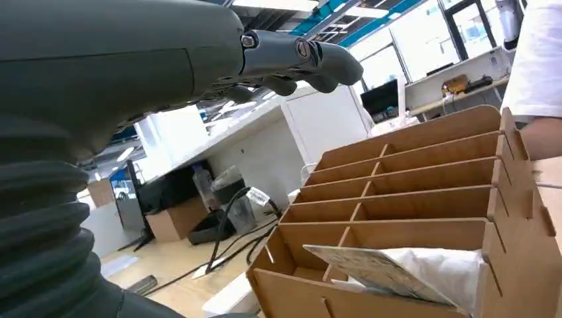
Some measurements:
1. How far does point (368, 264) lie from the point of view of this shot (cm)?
12.3 cm
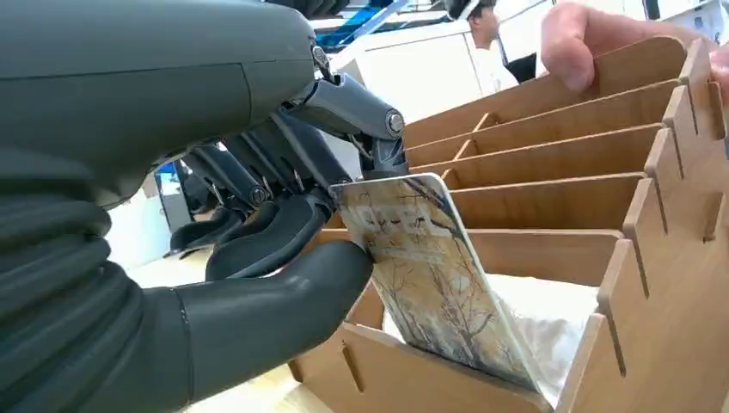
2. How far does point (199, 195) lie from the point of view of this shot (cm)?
106.4 cm
